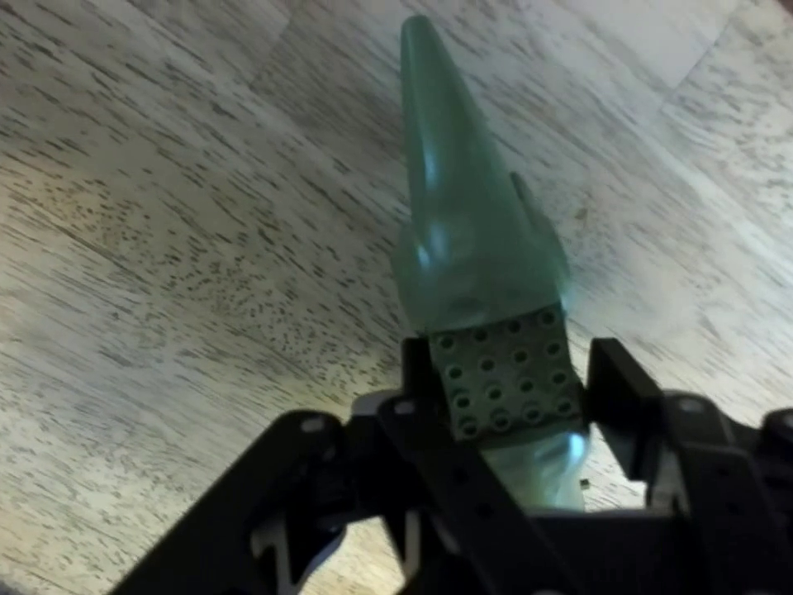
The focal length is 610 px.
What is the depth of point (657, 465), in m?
0.12
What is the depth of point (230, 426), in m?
0.20
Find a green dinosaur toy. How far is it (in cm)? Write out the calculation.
Location: (477, 259)
Opposite edges: (400, 296), (558, 240)
Apparent size = sqrt((558 - 400)^2 + (296 - 240)^2) = 168 px
Physical size ≈ 4.1 cm
Depth = focal length * physical size / apparent size = 610 * 4.1 / 168 = 14.9 cm
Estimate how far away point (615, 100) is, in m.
0.17
